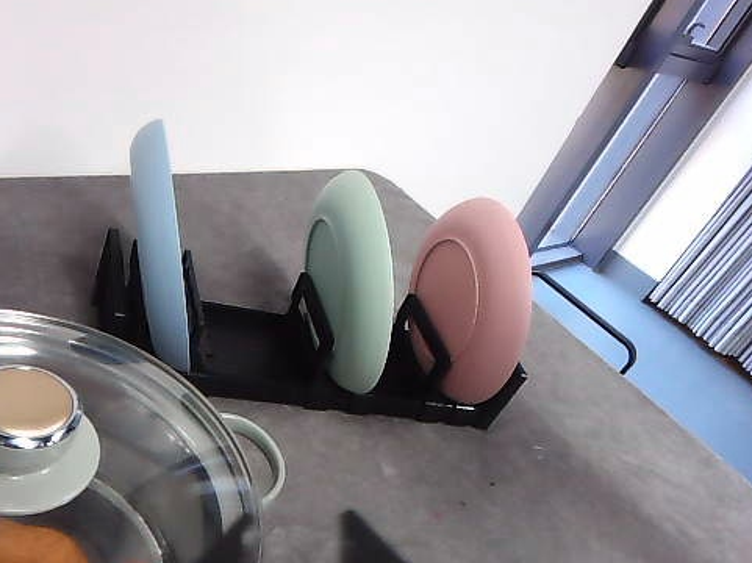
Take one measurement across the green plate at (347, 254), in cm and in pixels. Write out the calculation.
Real size ≈ 19.0 cm
Edge pixels: (337, 175), (364, 391)
Apparent size = √((364 - 337)² + (391 - 175)²) = 218 px
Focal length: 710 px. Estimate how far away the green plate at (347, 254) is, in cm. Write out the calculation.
Distance from the camera = focal length × real size / apparent size = 710 × 19.0 / 218 = 61.9 cm
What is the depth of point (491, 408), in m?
0.725
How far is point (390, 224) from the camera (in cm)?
104.8
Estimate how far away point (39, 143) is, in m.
0.766
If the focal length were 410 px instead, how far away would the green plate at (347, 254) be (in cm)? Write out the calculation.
Distance from the camera = focal length × real size / apparent size = 410 × 19.0 / 218 = 35.7 cm
